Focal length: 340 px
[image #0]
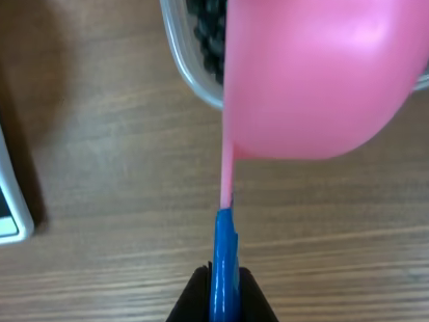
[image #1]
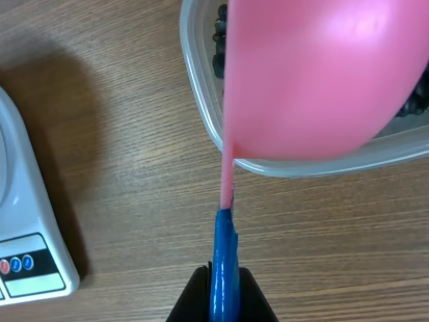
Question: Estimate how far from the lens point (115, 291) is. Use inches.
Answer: 11.6 in

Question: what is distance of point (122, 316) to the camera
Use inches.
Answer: 11.7 in

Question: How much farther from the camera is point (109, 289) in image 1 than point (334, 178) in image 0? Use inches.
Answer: 2.2 in

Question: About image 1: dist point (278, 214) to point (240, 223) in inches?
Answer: 1.1 in

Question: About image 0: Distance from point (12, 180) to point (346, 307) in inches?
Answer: 11.2 in

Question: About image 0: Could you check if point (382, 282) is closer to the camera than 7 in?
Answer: No

